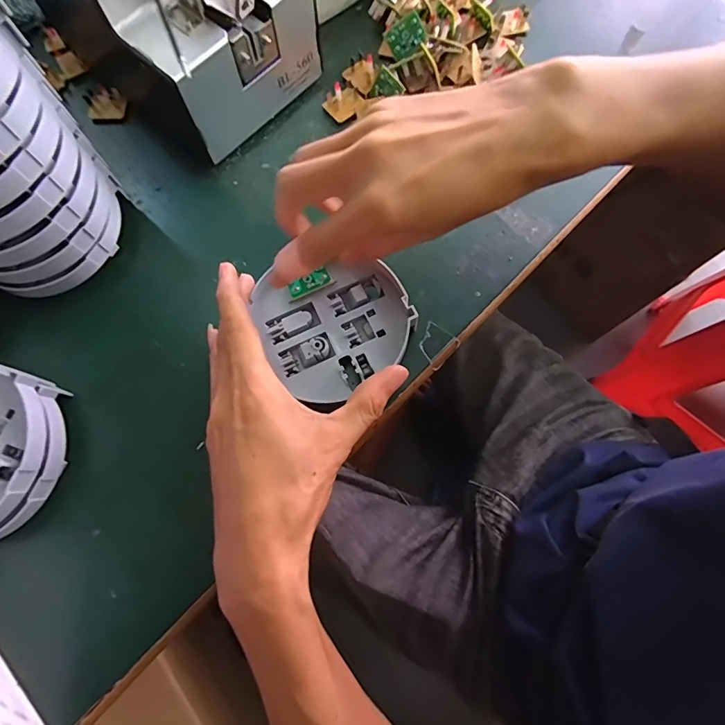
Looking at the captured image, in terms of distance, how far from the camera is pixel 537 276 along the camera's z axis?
101.0 centimetres

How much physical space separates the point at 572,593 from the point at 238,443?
286 millimetres

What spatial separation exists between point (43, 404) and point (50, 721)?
0.172 metres

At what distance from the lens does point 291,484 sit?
0.216 metres

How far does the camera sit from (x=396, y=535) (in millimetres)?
451

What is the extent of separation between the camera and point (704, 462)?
32.7 centimetres

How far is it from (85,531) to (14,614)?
0.064 m

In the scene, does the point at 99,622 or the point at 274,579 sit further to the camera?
the point at 99,622

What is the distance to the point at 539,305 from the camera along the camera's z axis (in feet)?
3.512

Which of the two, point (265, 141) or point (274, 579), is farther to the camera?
point (265, 141)

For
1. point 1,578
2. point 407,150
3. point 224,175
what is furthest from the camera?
point 224,175

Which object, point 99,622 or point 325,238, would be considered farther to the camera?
point 99,622

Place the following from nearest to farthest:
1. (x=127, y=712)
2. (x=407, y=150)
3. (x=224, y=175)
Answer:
1. (x=407, y=150)
2. (x=224, y=175)
3. (x=127, y=712)

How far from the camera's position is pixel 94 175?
0.289m

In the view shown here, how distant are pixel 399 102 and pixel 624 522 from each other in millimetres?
321

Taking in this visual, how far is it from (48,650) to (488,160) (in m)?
0.367

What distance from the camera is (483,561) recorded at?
16.68 inches

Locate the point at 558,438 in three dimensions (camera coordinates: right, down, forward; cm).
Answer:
(21.8, 8.4, 48.2)

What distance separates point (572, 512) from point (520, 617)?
0.336ft

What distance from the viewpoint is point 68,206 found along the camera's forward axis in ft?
0.871

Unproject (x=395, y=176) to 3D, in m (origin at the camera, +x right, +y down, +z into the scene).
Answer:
(0.015, -0.086, 0.201)

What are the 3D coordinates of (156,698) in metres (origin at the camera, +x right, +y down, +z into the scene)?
(-0.244, 0.397, 0.513)

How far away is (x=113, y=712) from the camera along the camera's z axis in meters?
0.473
